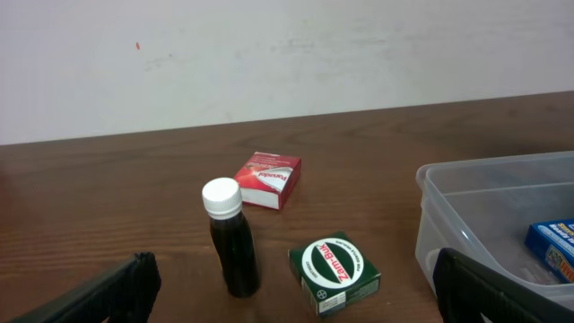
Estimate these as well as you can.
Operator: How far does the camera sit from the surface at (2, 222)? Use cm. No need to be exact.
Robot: 38 centimetres
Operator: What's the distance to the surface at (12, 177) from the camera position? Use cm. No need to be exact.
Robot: 49 centimetres
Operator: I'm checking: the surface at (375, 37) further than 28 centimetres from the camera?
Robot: Yes
